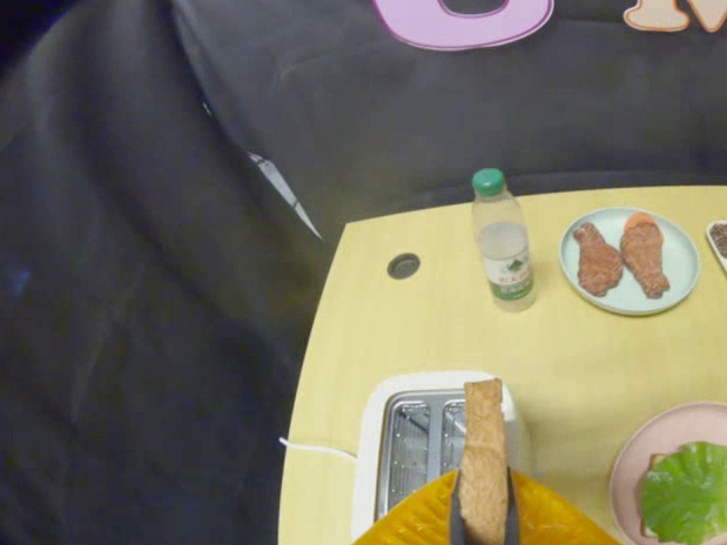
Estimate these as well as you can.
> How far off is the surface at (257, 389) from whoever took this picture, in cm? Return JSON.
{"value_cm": 76.2}
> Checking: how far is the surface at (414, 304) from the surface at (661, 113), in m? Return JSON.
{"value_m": 0.614}
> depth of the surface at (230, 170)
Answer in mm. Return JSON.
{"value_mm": 805}
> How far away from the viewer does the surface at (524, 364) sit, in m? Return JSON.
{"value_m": 0.432}
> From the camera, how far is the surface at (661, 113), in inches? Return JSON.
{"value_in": 19.8}
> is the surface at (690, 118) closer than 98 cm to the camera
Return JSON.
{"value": true}
